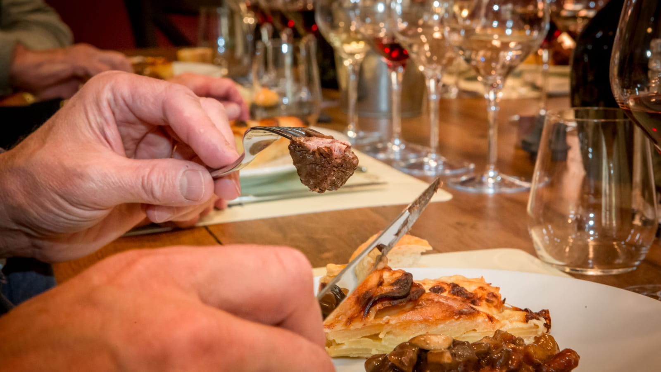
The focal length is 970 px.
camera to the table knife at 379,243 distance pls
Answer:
That's 48.6 centimetres.
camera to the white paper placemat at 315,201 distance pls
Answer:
That's 82.2 centimetres.
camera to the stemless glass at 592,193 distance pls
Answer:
That's 61.2 centimetres.
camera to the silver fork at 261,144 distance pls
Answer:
That's 54.2 centimetres.
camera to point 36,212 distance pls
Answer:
That's 63.8 centimetres.
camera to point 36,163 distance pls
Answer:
That's 61.4 centimetres.
